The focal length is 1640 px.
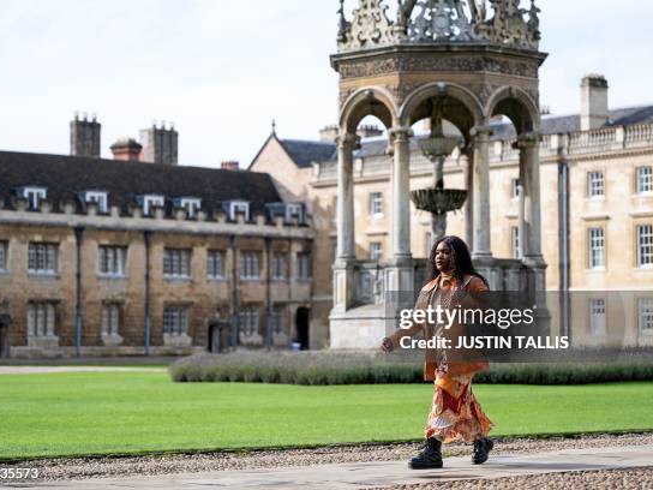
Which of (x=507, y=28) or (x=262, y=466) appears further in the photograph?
(x=507, y=28)

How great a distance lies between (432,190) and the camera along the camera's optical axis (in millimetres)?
37136

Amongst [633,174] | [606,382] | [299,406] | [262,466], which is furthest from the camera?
[633,174]

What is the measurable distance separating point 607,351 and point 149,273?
4505cm

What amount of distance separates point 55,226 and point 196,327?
9351 millimetres

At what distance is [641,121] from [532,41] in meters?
33.0

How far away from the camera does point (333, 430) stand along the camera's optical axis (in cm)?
1992

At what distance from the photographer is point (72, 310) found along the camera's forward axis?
244 ft

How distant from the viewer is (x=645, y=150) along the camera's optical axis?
6818 cm

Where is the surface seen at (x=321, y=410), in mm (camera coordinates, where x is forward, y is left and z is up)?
(24719, 82, -2493)

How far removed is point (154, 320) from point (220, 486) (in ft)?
214

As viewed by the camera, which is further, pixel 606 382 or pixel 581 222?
pixel 581 222

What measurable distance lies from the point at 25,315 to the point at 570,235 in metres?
24.3

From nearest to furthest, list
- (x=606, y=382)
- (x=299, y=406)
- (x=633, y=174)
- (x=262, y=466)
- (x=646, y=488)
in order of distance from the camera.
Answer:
(x=646, y=488) → (x=262, y=466) → (x=299, y=406) → (x=606, y=382) → (x=633, y=174)

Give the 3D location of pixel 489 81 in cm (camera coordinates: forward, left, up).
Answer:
(3764, -374, 377)

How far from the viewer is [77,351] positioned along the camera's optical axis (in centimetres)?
7339

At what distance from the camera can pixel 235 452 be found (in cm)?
1681

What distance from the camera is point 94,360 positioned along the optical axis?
6533 centimetres

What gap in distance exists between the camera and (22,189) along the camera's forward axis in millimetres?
73690

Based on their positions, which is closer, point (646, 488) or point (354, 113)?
point (646, 488)

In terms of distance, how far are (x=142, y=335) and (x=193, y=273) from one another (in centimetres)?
432

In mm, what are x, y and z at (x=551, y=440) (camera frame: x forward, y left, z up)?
(18105, -2489, -2157)

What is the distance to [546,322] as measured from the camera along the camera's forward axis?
3815cm
